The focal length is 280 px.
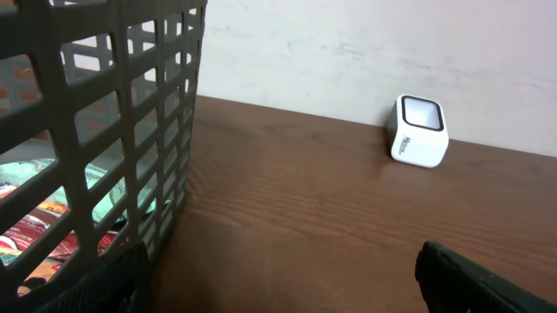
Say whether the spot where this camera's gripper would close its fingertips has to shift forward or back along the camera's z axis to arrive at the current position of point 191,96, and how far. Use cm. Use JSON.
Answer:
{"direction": "forward", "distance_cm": 14.5}

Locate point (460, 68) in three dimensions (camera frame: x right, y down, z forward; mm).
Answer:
(349, -172, 543)

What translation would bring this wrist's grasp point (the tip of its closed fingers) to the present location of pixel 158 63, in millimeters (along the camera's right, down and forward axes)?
(-68, -87, 64)

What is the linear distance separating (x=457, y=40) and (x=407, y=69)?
0.314 feet

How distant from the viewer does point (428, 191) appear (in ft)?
1.421

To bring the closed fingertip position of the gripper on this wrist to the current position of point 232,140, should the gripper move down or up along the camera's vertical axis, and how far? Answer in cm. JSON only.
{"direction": "up", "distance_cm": 6.1}

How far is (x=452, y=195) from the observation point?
17.11 inches

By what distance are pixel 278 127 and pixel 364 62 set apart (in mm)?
212

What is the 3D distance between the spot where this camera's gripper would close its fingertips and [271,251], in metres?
0.211

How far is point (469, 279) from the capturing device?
6.8 cm

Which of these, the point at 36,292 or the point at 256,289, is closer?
the point at 36,292

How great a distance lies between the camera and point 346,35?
528mm

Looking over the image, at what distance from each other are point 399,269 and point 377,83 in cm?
38.6

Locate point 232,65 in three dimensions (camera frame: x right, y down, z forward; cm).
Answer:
(-9.7, -18.6, 57.3)

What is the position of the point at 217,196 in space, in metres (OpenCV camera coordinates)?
(-0.079, 0.049, 0.353)

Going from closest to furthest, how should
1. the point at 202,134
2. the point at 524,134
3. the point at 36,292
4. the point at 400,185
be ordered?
the point at 36,292 → the point at 400,185 → the point at 202,134 → the point at 524,134

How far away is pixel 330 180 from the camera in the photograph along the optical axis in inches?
16.46

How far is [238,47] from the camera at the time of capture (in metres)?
0.554

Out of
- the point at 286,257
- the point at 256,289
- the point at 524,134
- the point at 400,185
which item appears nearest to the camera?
the point at 256,289

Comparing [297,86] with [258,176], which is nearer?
[258,176]

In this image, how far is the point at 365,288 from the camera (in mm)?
276

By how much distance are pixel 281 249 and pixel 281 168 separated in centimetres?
15.0

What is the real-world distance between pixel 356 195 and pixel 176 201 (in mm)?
241

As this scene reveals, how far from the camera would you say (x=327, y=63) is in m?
0.556

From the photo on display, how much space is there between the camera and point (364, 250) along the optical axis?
1.033ft

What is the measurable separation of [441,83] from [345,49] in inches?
8.14

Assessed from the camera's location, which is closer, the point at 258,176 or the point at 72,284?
the point at 72,284
